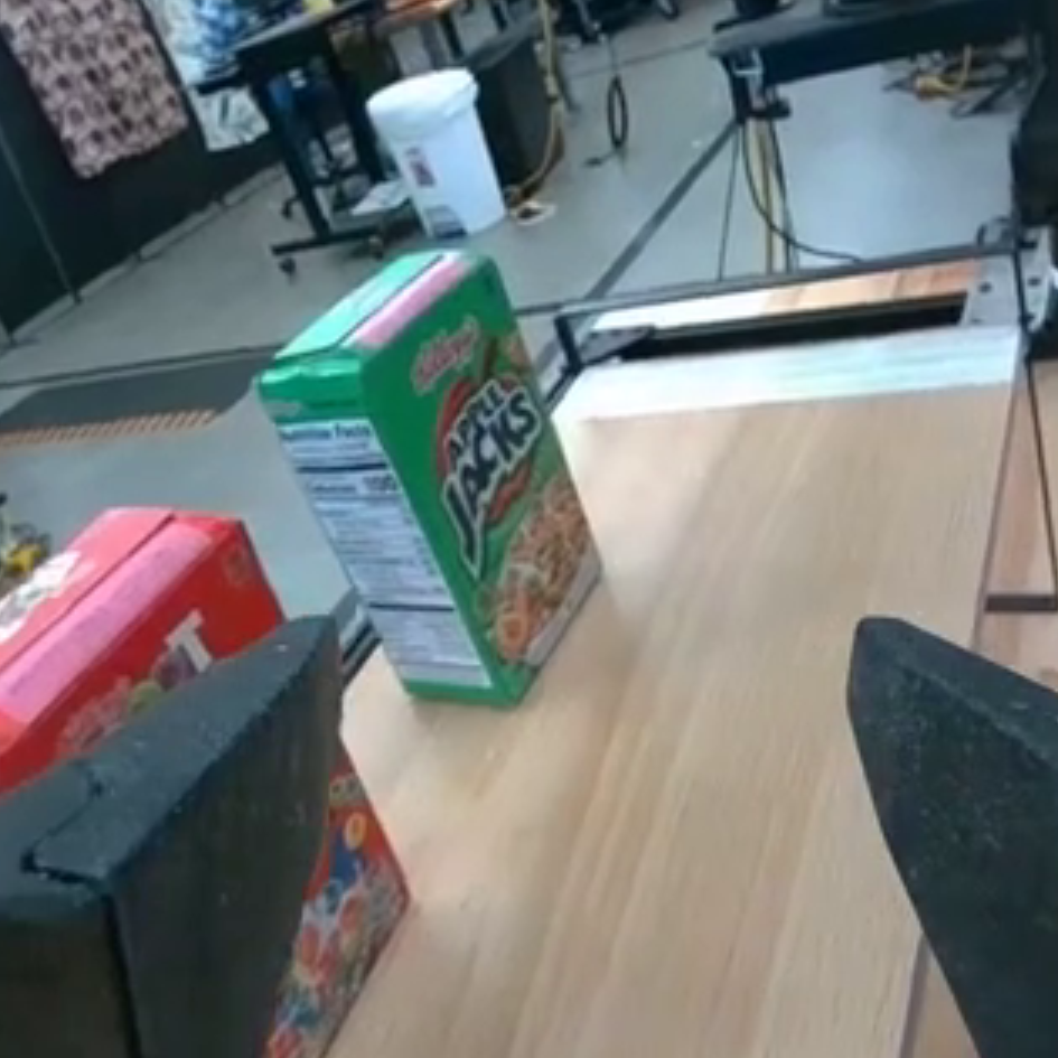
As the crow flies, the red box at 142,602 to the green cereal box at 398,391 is 10.5 cm.
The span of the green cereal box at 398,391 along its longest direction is 12.7 cm.
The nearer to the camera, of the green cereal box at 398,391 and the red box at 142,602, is the red box.
